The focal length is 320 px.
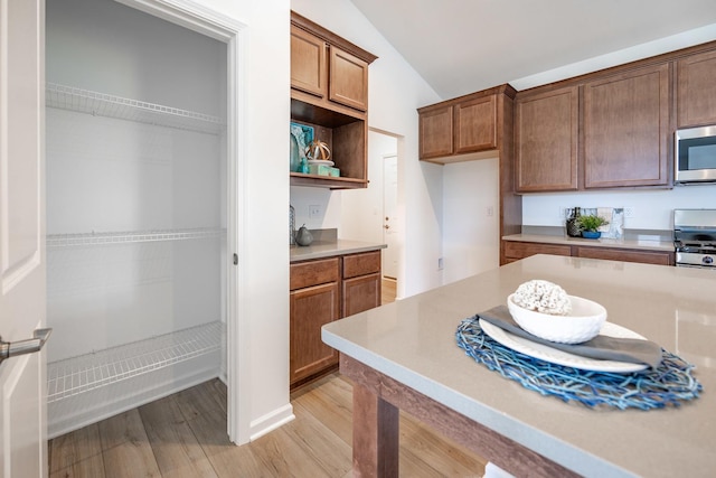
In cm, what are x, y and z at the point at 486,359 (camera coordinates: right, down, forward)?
(24, 22, 59)

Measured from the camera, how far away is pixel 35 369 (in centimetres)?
76

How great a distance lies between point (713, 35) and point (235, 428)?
14.7 ft

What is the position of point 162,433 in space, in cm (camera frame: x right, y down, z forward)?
(-102, 102, 167)

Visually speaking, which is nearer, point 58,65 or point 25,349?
point 25,349

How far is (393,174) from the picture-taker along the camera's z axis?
5.05 meters

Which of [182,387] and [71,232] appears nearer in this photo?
[71,232]

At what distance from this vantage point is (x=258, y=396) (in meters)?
1.67

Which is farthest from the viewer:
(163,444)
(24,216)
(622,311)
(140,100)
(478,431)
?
(140,100)

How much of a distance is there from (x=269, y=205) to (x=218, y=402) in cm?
127

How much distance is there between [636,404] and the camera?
0.44 meters

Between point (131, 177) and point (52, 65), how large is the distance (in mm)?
615

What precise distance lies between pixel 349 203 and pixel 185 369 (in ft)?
12.8

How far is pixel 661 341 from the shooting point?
26.3 inches

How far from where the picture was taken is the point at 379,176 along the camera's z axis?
5.14 m

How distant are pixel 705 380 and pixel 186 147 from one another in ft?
8.02

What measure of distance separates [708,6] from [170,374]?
4.74m

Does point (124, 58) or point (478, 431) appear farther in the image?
point (124, 58)

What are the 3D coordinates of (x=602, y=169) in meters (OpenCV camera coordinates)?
(2.17, -0.61, 2.84)

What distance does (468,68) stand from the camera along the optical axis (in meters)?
3.51

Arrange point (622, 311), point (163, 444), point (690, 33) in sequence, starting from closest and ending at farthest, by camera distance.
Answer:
point (622, 311), point (163, 444), point (690, 33)

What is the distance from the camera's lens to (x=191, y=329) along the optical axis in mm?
2137

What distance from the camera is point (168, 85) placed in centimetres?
201
